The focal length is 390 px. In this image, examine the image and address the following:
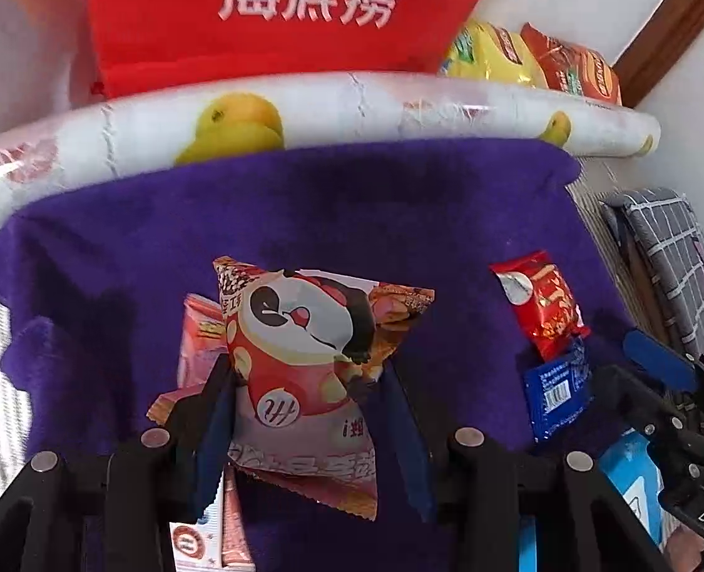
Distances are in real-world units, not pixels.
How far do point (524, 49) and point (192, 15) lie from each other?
32.3 centimetres

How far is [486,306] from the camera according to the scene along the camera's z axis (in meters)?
0.22

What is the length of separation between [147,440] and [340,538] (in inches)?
4.57

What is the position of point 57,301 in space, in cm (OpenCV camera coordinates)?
(-12.2, 0.8, 12.6)

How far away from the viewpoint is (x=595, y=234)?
0.30m

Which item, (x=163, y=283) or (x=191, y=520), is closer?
(x=191, y=520)

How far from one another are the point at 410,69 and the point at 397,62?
12 millimetres

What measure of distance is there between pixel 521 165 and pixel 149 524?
10.96 inches

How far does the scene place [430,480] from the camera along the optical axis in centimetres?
7.2

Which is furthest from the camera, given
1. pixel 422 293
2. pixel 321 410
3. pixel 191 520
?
pixel 422 293

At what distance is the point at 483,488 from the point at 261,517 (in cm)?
11.6

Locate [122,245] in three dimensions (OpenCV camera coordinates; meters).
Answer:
(-0.107, -0.018, 0.156)

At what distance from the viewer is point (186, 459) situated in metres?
0.07

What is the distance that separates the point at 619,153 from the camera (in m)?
0.35

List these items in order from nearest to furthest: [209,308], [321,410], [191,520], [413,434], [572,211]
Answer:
[191,520] → [413,434] → [321,410] → [209,308] → [572,211]

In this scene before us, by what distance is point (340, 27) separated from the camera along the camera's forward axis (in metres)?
0.18

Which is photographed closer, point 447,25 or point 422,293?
point 422,293

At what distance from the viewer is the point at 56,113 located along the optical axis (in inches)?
6.19

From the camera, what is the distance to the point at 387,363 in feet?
0.36

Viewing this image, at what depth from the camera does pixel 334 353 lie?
0.354ft

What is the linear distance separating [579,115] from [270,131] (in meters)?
0.27

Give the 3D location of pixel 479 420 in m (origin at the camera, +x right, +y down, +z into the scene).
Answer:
(0.069, 0.071, 0.189)

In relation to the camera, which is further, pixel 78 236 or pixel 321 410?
pixel 78 236
